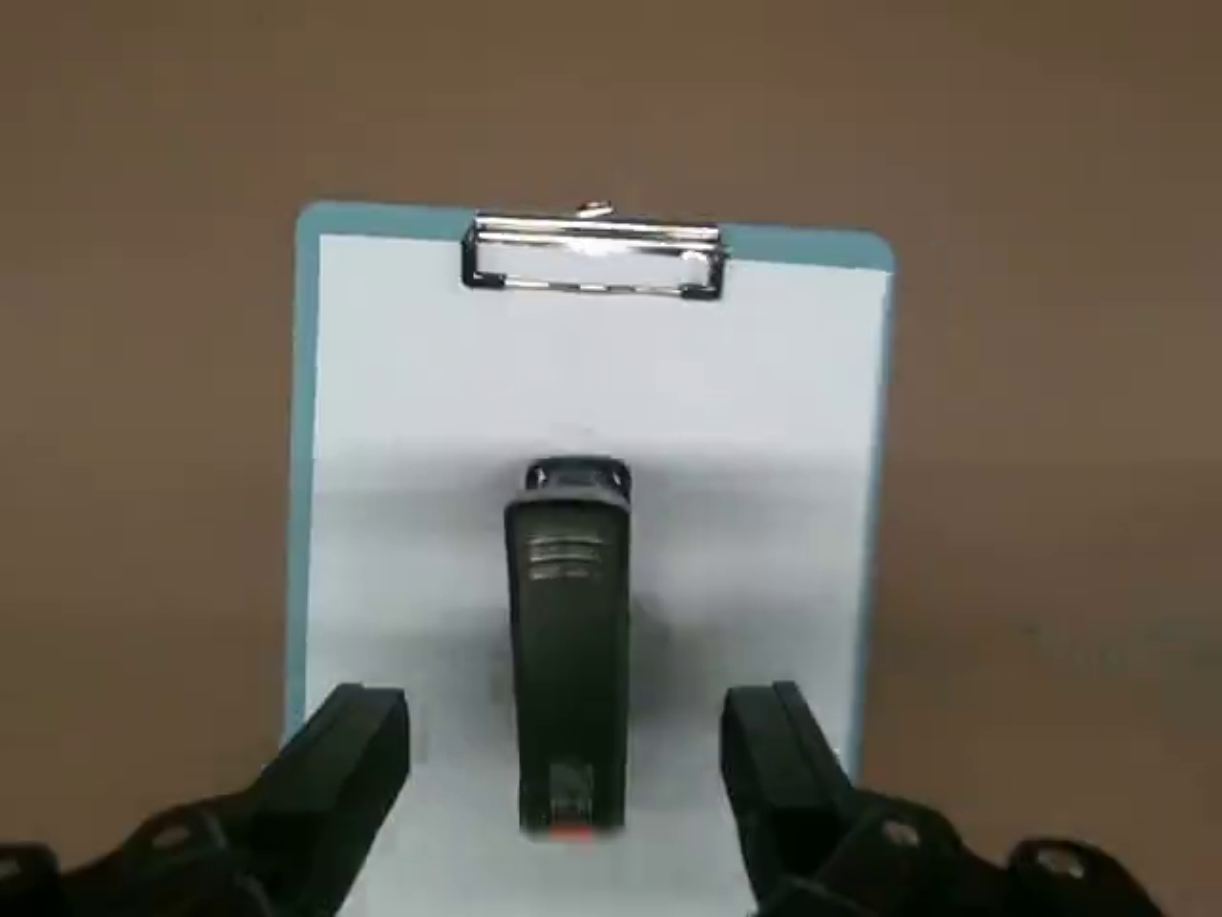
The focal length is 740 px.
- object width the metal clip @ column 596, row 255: 32 mm
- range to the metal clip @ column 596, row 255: 271 mm
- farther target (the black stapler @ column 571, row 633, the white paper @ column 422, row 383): the white paper
